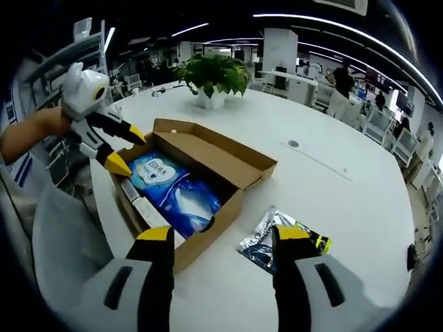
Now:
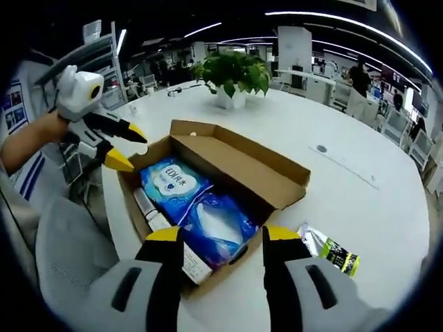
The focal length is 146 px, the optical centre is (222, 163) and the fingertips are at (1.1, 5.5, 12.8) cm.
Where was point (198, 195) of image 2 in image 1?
[176, 182]
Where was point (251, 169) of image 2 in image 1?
[223, 160]
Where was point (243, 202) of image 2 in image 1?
[213, 185]
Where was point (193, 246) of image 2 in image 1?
[171, 221]
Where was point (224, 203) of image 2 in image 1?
[198, 187]
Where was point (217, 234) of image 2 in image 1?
[190, 211]
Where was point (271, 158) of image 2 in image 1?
[242, 151]
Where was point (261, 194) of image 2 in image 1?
[228, 177]
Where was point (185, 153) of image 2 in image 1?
[166, 148]
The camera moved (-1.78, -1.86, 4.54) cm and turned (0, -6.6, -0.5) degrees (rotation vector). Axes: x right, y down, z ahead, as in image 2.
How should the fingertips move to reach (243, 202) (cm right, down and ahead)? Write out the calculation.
Match in image 1: (213, 185)
Lens distortion: small
Without the rotation = (213, 185) rotated by (0, 6.6, 0.5) degrees = (230, 185)
Shift in y = 185 - 202 = -17 px
Pixels from centre = 185 - 163 = 22 px
Depth = (focal length * move down - pixels from centre * move ahead) / shift = (146 * (-1.86) - 22 * 4.54) / (-17) = (-271.56 - 99.88) / (-17) = -371.44 / (-17) = 21.8 cm
Right of the camera: about 3.3 cm
Down from the camera: about 6.0 cm
Offset = (right, down, depth) - fingertips = (3.3, 6.0, 21.8) - (1.1, 5.5, 12.8) = (2.2, 0.5, 9.0) cm
Would the fingertips close on that exact spot? no
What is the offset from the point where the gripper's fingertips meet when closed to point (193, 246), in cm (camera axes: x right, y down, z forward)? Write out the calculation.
Match in image 1: (171, 221)
Lens distortion: too large to triangulate
Estimated depth: about 17.1 cm
Right of the camera: about -3.9 cm
Down from the camera: about 11.2 cm
Offset = (right, down, depth) - fingertips = (-3.9, 11.2, 17.1) - (1.1, 5.5, 12.8) = (-5.0, 5.7, 4.3) cm
Would the fingertips close on that exact spot? no
